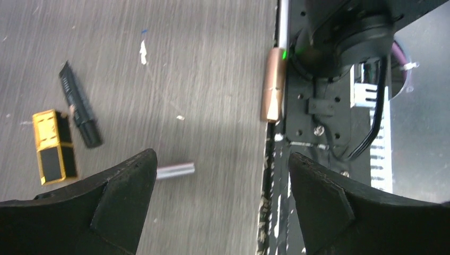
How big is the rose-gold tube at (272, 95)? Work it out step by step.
Real size ≈ 8.2 cm
Edges: (270, 122), (277, 48)
Size in the image = √((277 - 270)² + (122 - 48)²) = 74 px
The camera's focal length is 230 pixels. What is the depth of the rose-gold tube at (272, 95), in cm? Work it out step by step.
Distance from the camera = focal length · real size / size in the image = 230 · 8.2 / 74 = 25.5 cm
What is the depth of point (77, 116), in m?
0.236
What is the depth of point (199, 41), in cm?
26.9
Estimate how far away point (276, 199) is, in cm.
24.0
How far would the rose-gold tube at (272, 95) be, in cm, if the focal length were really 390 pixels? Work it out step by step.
Distance from the camera = focal length · real size / size in the image = 390 · 8.2 / 74 = 43.2 cm
